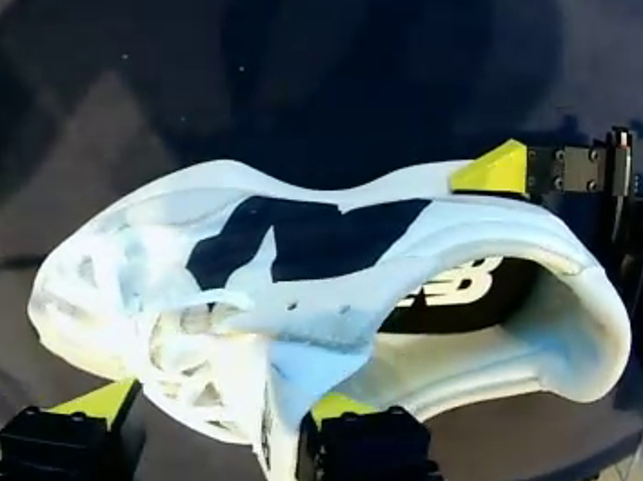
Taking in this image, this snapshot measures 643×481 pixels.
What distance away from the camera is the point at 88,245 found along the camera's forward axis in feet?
0.477

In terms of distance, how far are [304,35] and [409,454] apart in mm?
175

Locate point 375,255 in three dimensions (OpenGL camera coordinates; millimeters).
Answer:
(18, -5, -129)

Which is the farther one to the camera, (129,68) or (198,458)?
(198,458)

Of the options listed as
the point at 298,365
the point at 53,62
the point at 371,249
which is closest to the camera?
the point at 298,365

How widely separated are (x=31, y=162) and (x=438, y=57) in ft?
0.791

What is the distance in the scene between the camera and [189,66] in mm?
170

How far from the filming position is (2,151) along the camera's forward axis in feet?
0.576

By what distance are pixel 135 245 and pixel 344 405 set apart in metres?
0.108

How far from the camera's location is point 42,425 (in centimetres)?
6.7

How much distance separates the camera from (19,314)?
0.731 feet

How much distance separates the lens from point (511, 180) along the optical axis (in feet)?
0.502

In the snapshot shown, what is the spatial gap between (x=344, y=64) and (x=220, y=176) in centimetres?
8.3

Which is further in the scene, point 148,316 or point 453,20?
point 453,20

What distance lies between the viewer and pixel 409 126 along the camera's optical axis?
18.9cm

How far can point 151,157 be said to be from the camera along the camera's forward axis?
0.611ft

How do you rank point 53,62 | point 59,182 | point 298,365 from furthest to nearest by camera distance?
point 59,182 > point 53,62 > point 298,365

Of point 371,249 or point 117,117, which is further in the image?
point 117,117

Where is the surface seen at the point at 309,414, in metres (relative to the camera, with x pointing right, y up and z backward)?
(-0.001, -0.046, -0.094)

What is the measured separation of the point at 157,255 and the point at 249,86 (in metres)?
0.094

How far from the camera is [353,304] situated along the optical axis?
0.380 feet

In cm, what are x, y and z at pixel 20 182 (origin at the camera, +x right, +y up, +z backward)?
(-18.5, 3.7, -18.5)

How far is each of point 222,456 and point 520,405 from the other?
255 millimetres
